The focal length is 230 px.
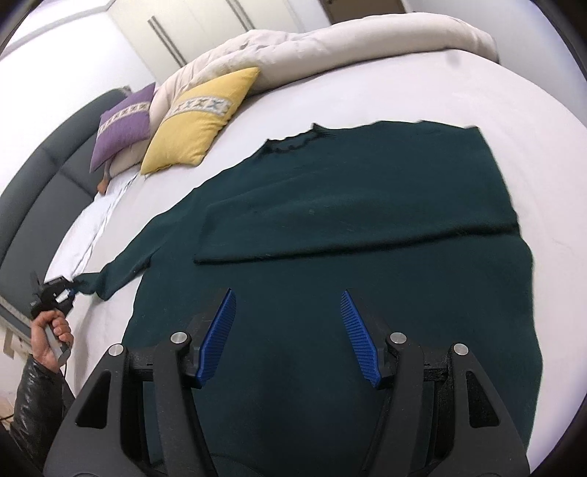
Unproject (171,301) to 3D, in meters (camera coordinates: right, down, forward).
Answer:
(-0.150, 0.076, 0.252)

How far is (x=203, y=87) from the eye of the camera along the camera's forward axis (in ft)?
1.866

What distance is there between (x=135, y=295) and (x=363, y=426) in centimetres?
36.1

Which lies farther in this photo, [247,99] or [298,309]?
[247,99]

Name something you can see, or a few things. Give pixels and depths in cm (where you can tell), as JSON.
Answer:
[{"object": "bed", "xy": [404, 88], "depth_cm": 32.4}, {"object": "rolled cream duvet", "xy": [330, 40]}, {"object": "purple cushion", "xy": [121, 128], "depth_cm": 74.7}, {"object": "yellow cushion", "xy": [198, 125], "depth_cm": 52.0}, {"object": "dark green sweater", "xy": [349, 257], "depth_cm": 18.5}]

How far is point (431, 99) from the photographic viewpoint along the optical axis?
0.273 m

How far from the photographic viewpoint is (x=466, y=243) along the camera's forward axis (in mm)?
139

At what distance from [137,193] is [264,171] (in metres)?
0.621

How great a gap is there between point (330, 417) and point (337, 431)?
0.040 ft

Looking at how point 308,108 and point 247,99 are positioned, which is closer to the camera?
point 308,108

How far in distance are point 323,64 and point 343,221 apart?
23.26 inches

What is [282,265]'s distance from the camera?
0.211 metres

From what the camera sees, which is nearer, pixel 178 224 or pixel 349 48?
pixel 178 224

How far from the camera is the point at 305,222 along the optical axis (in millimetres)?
229

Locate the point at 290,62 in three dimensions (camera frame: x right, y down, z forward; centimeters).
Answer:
(-0.6, -53.1, 53.3)

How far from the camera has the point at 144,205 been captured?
1.757 feet

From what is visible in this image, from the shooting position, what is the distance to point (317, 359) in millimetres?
146

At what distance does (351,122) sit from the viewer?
1.062 feet
